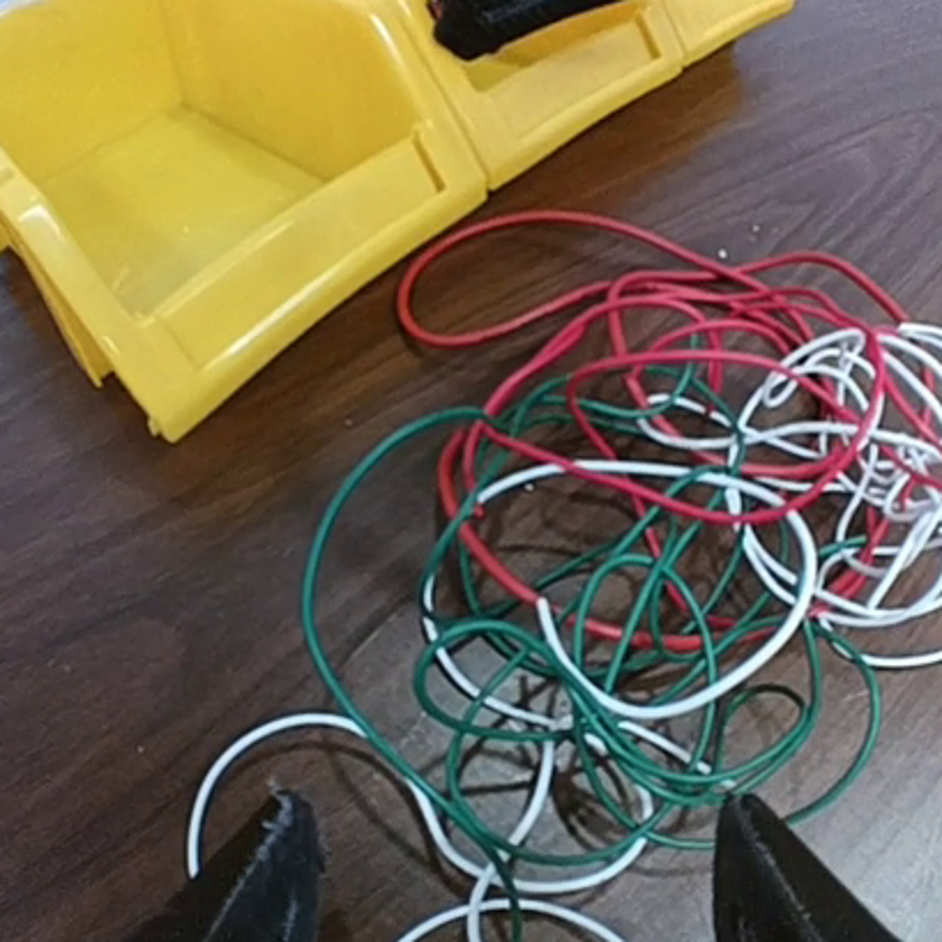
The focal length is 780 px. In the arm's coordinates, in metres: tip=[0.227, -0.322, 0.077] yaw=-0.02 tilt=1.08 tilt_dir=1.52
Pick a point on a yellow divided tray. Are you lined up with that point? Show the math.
Yellow divided tray: pixel (215, 132)
Where the gripper would land if lowered straight down: (498, 875)
Error right in the picture ≈ -0.119 m
Error up in the picture ≈ 0.254 m
Picture right, in the arm's axes = (cos(yaw), sin(yaw)) = (cos(-0.02), sin(-0.02)) = (1.000, -0.020)
Picture up, in the arm's axes = (-sin(yaw), cos(yaw)) = (0.020, 1.000)
Move = error right · picture right + error up · picture up = -0.119 · (1.000, -0.020) + 0.254 · (0.020, 1.000) = (-0.114, 0.256) m
Target = tip + move = (0.227, -0.322) + (-0.114, 0.256) = (0.113, -0.066) m
Length of the move = √((-0.114)² + 0.256²) = 0.280 m
Lined up (within 0.02 m)? 0.280 ≥ 0.02, so no
